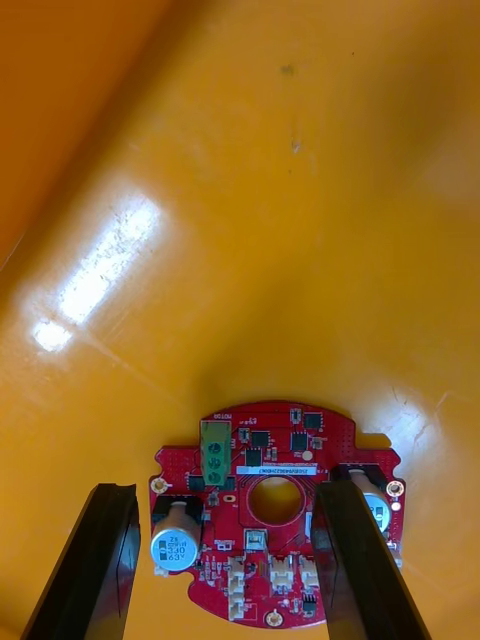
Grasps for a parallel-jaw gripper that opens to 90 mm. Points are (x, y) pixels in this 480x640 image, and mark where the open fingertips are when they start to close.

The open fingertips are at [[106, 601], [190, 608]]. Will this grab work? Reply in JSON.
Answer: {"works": false, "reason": "misses"}

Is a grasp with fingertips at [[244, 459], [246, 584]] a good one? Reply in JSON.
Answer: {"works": false, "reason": "misses"}

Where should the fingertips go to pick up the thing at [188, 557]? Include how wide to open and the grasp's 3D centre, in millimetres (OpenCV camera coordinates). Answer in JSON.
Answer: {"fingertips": [[125, 508], [231, 535]], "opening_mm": 39, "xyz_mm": [-18, 75, 138]}

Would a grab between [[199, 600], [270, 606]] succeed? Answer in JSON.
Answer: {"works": true}

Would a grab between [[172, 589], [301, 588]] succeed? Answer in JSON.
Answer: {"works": false, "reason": "blocked"}

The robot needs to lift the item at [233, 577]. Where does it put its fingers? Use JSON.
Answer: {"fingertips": [[190, 580], [274, 609]]}

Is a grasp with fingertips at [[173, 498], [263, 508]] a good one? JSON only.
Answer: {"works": false, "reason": "misses"}

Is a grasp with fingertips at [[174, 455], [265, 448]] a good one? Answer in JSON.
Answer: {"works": true}

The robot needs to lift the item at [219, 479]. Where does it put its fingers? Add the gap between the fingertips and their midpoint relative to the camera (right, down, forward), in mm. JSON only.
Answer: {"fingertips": [[171, 447], [264, 448]], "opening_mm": 32, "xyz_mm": [-4, 47, 134]}

